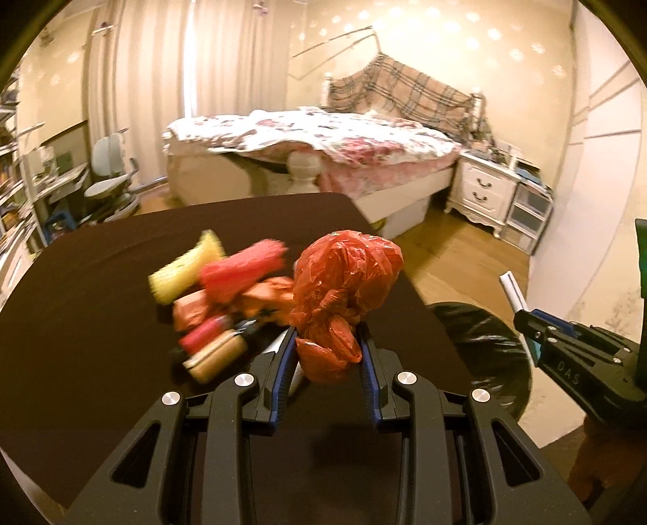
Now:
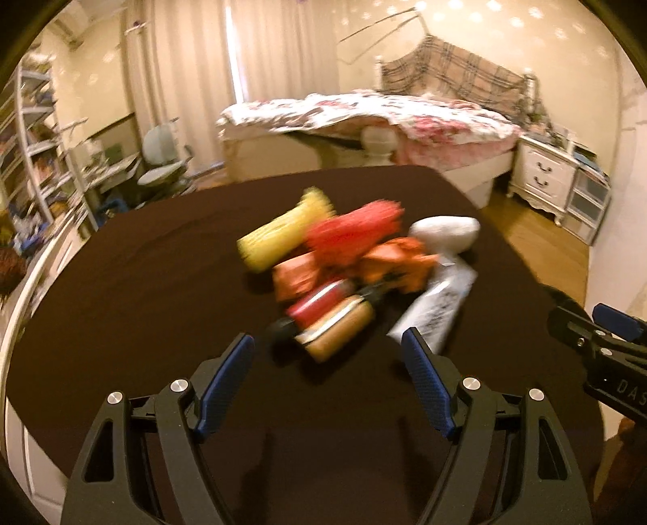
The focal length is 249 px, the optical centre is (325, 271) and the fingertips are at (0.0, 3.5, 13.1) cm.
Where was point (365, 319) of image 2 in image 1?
[238, 349]
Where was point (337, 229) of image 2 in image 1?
[217, 272]
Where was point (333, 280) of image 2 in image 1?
[220, 314]
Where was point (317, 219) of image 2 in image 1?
[208, 260]
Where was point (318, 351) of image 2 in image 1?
[198, 375]
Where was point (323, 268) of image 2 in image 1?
[212, 304]
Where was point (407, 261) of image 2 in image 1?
[277, 299]
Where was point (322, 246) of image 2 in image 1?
[209, 286]
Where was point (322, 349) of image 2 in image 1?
[202, 373]
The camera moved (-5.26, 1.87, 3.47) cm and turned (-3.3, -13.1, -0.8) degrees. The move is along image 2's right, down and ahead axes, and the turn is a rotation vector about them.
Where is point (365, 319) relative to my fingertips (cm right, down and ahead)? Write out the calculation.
In image 1: (238, 349)
Lens distortion: too large to triangulate
Estimated depth ≈ 16.3 cm
Right of the camera = (x − centre x) × depth ÷ focal length = (365 − 325) × 16.3 ÷ 249 = 2.6 cm
Down from the camera = (y − centre y) × depth ÷ focal length = (319 − 271) × 16.3 ÷ 249 = 3.1 cm
Offset = (right, down, depth) − fingertips = (2.6, 3.1, 16.3) − (0.0, 3.5, 13.1) = (2.6, -0.4, 3.2) cm
Between the fingers? no
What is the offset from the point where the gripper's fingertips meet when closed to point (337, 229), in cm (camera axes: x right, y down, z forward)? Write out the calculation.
In image 1: (217, 272)
Lens distortion: too large to triangulate
Estimated depth ≈ 18.6 cm
Right of the camera = (x − centre x) × depth ÷ focal length = (337 − 325) × 18.6 ÷ 249 = 0.9 cm
Down from the camera = (y − centre y) × depth ÷ focal length = (229 − 271) × 18.6 ÷ 249 = -3.1 cm
Offset = (right, down, depth) − fingertips = (0.9, -3.1, 18.6) − (0.0, 3.5, 13.1) = (0.9, -6.6, 5.5) cm
Between the fingers? no
